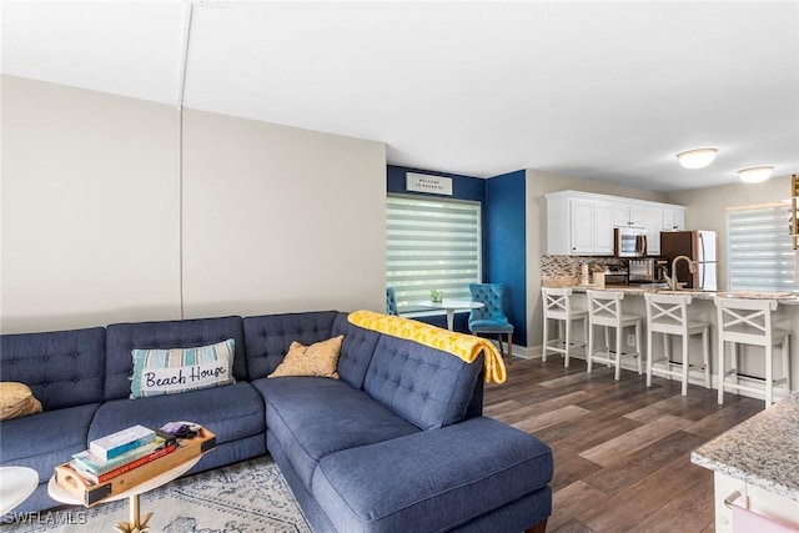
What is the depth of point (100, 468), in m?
1.53
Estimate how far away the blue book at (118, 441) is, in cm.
159.5
